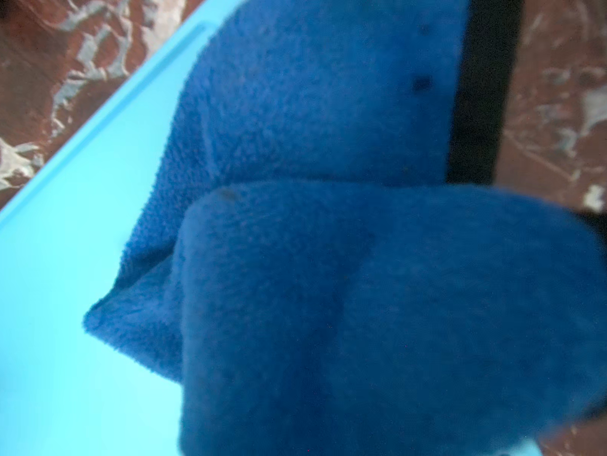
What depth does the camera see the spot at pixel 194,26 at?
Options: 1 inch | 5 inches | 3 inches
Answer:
3 inches
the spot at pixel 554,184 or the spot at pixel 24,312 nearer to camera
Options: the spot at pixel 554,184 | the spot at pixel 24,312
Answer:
the spot at pixel 554,184
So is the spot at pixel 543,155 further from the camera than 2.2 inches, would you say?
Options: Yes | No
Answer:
Yes
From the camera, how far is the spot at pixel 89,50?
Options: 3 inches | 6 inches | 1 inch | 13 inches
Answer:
3 inches
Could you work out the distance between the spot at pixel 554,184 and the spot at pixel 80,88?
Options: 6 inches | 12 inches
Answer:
6 inches
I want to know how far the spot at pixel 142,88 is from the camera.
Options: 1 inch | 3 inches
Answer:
3 inches
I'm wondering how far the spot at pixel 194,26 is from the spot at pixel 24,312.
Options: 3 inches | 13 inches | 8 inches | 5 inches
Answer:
5 inches
